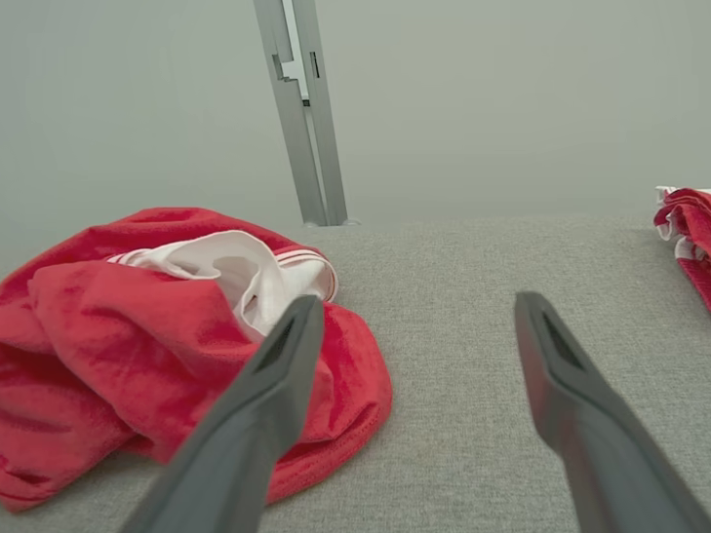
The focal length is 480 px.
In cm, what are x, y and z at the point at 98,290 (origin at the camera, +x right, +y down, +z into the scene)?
(-11.4, 1.1, 22.4)

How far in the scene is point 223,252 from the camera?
247 mm

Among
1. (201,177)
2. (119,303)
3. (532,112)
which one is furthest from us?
(201,177)

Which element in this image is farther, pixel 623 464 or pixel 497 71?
pixel 497 71

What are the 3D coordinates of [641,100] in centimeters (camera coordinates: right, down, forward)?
(40.4, -23.5, 64.5)

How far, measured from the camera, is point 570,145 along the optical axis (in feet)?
2.264

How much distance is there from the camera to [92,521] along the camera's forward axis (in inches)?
9.02

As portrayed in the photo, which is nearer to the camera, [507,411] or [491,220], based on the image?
[507,411]

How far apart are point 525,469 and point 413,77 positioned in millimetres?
589

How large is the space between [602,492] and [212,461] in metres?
0.055

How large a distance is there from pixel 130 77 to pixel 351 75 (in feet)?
1.093

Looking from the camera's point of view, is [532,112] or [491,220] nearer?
[491,220]

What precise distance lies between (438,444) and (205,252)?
14.8 cm

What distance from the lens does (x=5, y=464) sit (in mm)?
232

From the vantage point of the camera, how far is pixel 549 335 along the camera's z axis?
91mm

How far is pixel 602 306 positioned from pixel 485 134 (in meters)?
0.455

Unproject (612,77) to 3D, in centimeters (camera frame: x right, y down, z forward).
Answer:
(35.7, -26.3, 63.6)

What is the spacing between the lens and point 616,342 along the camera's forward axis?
276 millimetres

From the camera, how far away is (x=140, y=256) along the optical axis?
0.814 ft

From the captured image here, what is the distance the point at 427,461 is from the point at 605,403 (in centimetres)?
16.9

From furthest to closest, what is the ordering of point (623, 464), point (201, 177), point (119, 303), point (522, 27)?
point (201, 177)
point (522, 27)
point (119, 303)
point (623, 464)

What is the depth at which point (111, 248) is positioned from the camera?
0.923ft

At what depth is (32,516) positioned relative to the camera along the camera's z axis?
237mm
